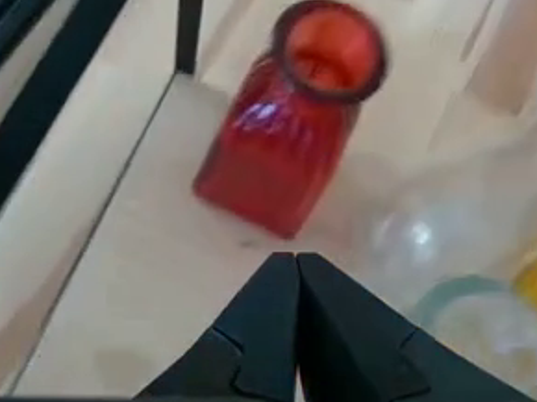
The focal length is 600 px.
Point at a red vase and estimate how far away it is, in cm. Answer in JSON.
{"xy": [269, 167], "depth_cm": 22.7}
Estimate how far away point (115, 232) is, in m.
0.262
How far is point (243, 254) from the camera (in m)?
0.269
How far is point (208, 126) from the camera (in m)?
0.285
